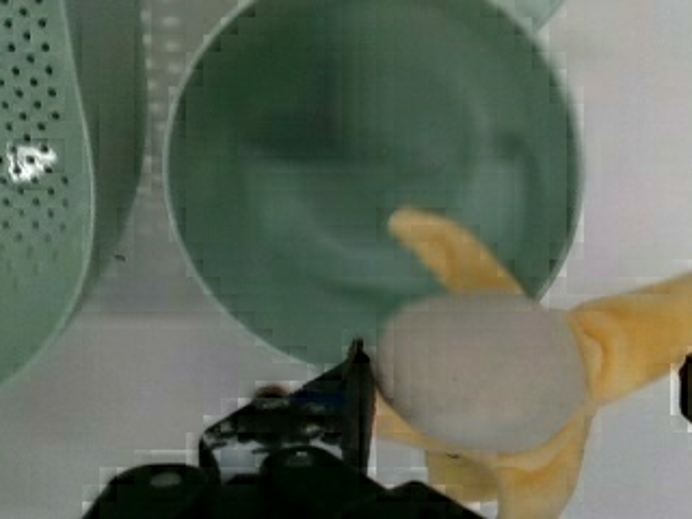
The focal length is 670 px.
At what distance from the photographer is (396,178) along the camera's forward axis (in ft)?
0.947

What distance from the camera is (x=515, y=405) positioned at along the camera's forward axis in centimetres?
14.6

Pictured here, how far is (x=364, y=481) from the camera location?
9.8cm

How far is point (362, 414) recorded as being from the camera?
5.02 inches

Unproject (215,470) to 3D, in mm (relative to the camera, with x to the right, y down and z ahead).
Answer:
(-19, 31, 101)

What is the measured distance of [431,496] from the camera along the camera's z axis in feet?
0.279

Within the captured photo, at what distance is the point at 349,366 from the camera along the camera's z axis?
0.473 ft

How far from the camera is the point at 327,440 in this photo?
11.1 cm

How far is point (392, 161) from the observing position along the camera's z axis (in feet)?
0.947

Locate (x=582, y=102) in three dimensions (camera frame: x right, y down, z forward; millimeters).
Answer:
(108, -71, 297)

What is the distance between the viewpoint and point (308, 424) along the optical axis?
4.60 inches

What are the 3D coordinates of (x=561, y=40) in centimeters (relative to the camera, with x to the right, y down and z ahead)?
(10.0, -10.2, 30.3)
